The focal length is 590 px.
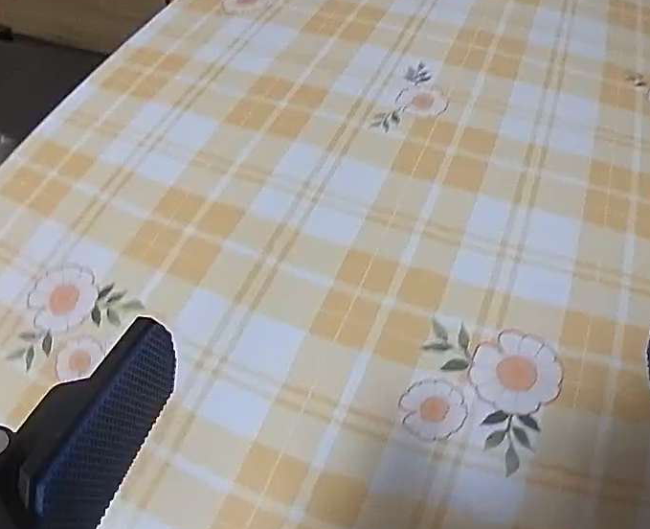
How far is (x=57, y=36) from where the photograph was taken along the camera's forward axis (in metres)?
0.90

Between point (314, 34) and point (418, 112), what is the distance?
108 mm

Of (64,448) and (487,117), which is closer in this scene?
(64,448)

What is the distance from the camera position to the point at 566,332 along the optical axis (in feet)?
0.82

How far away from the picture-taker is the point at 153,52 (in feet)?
1.28

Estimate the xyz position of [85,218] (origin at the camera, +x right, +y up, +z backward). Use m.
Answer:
(-0.132, 0.020, -0.304)

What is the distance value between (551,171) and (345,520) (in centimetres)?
21.2

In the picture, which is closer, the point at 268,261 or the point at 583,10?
the point at 268,261

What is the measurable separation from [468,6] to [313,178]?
0.21 metres

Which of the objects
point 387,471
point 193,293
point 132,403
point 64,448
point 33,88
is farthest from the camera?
point 33,88

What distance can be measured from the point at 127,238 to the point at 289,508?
158mm

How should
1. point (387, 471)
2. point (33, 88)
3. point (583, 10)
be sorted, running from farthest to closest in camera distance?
point (33, 88) > point (583, 10) > point (387, 471)

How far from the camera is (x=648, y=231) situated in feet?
0.90

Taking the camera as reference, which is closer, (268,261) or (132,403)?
(132,403)

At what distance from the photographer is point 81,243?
29.5cm

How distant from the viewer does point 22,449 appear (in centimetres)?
7.7

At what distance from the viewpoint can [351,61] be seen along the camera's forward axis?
0.37 metres

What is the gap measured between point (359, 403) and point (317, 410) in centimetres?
1.7

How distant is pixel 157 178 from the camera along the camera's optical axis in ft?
1.04

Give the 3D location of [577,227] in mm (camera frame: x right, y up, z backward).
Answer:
(129, 16, -282)

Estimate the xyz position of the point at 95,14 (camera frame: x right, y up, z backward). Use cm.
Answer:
(-37.1, 36.6, -80.9)

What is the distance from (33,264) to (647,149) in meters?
0.35

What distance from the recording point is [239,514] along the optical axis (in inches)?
8.50
